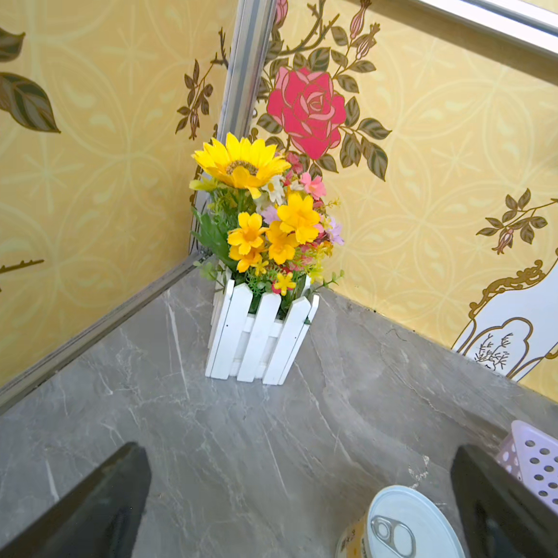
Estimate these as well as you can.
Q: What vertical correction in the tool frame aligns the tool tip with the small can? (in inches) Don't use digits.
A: down: seven inches
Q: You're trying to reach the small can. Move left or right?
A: right
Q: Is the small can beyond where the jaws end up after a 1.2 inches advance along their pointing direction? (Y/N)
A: Y
